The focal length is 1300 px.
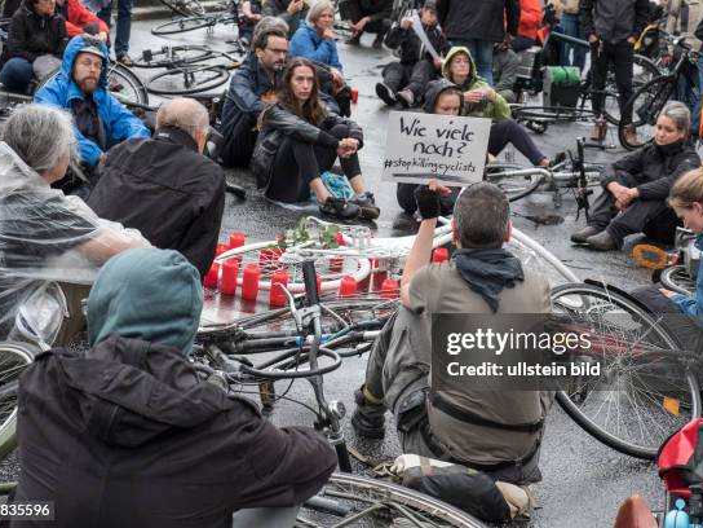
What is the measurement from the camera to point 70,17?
43.9 feet

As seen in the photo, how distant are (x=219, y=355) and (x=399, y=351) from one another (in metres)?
0.87

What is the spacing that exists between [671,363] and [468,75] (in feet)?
15.8

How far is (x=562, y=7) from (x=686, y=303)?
1024 cm

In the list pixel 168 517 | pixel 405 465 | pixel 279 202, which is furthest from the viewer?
pixel 279 202

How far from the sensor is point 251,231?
967 centimetres

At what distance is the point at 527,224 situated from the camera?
10.4m

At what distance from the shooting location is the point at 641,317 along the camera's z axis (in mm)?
6619

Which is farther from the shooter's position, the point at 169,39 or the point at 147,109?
the point at 169,39

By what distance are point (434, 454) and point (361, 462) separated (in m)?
0.69

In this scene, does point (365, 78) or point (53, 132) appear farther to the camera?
point (365, 78)

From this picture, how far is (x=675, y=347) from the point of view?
21.6 feet

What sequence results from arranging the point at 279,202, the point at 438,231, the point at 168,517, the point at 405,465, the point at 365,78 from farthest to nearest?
the point at 365,78, the point at 279,202, the point at 438,231, the point at 405,465, the point at 168,517

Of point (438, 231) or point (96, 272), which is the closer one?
point (96, 272)

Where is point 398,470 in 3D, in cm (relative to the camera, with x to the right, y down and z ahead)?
(19, 84, 528)

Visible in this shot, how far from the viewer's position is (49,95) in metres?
8.76

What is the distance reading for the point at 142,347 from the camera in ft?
11.5

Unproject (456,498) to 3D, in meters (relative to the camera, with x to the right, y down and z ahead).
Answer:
(0.42, 0.94, 5.20)

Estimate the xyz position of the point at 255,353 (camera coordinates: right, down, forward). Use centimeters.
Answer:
(-47, 44, 637)

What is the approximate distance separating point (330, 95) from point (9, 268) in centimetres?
583

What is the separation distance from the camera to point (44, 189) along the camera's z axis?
605cm

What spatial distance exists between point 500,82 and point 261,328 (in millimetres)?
8226

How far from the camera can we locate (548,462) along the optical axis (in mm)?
6326
